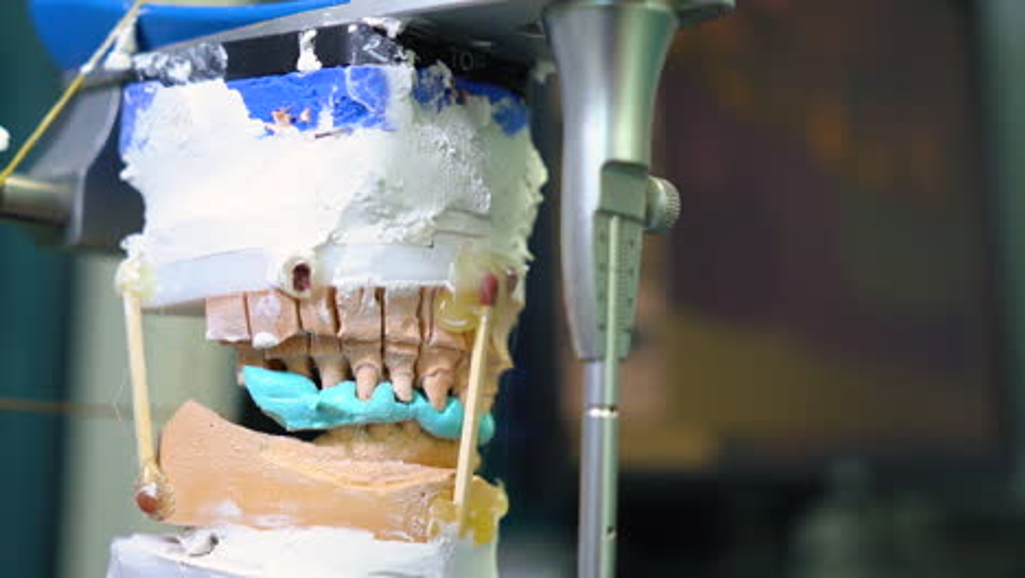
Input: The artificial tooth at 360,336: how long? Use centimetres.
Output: 1.8
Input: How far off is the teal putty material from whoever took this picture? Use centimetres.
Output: 32.7
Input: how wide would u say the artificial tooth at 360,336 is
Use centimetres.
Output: 0.7
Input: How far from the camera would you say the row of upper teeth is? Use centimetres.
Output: 32.9
